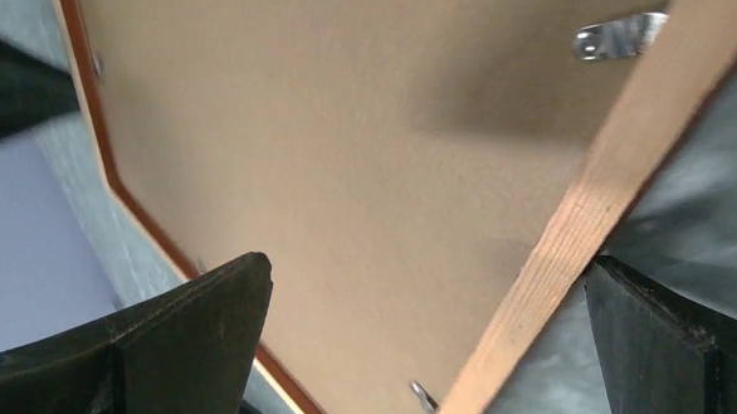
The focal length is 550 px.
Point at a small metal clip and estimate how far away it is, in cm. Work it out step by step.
Position in the image: (610, 40)
Endpoints: (574, 50), (661, 28)
Size in pixels = √((661 − 574)² + (50 − 28)²) = 90 px
Real size ≈ 2.1 cm
Depth = focal length × real size ÷ size in pixels = 550 × 2.1 ÷ 90 = 12.8 cm
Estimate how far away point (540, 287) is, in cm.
17.1
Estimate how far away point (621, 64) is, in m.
0.126
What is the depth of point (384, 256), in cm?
22.9
